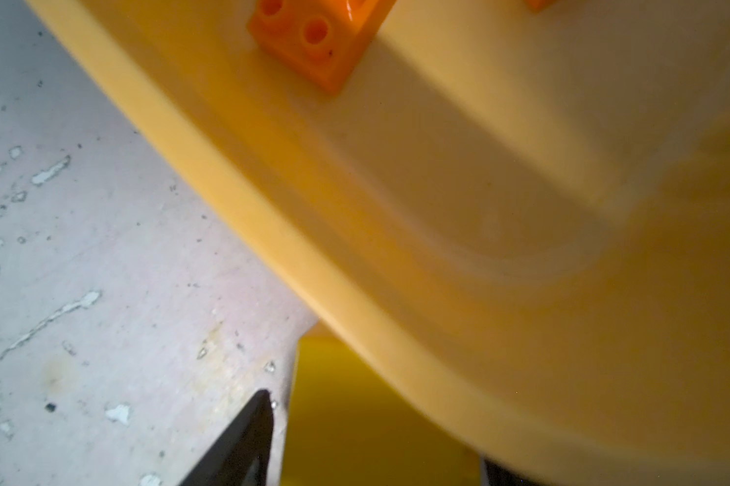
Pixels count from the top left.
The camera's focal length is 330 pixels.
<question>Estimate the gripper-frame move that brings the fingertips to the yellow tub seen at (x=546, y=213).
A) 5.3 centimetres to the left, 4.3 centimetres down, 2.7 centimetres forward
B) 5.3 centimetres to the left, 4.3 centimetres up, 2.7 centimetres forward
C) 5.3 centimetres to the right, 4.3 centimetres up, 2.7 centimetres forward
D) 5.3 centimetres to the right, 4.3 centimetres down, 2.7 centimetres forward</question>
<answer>C</answer>
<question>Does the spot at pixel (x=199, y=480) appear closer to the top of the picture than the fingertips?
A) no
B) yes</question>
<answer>A</answer>
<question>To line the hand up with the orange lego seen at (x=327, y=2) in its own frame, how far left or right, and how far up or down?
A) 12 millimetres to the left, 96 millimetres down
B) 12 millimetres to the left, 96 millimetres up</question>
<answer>B</answer>
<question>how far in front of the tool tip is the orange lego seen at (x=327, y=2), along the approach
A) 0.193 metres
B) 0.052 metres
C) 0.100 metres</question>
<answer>B</answer>
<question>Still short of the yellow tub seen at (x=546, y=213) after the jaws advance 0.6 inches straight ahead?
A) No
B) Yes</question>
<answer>B</answer>
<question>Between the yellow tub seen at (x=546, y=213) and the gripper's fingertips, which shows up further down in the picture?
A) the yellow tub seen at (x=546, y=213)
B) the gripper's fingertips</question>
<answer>B</answer>
